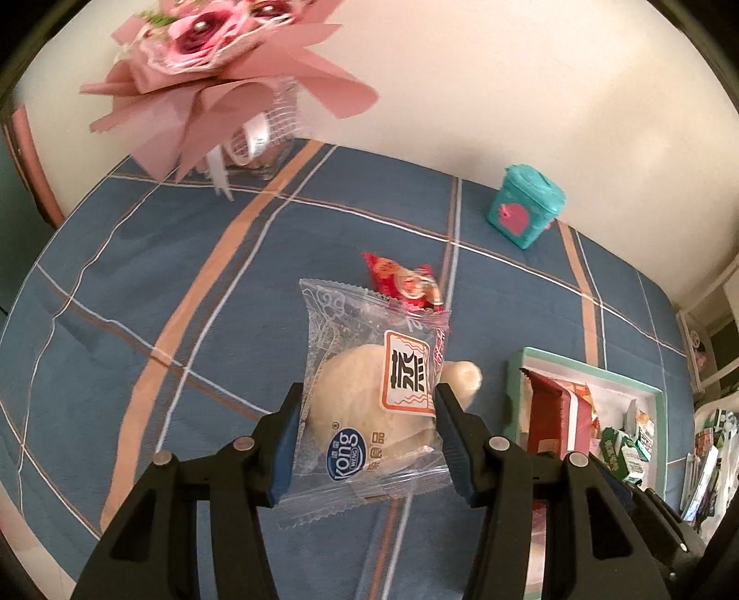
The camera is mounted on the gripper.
Determine the distance from the teal tin at <524, 210> to point <306, 267>.
=> 26.1 cm.
Quick check: how far is the blue plaid counter at <139, 277> from point <185, 436>?
=> 18.0 cm.
what is distance of point <197, 326> to the camera
=> 21.8 cm.
How far is point <440, 154> to the red candy pack at <407, 282>?
=> 28.1 cm.
What's the depth of the red candy pack at <407, 282> in this frame?
=> 21.0 cm.
Say which is more distant from the camera: the blue plaid counter at <139, 277> or point <379, 453>.
=> The blue plaid counter at <139, 277>.
closest to cam between the teal tin at <524, 210> and point <440, 154>?
=> The teal tin at <524, 210>.
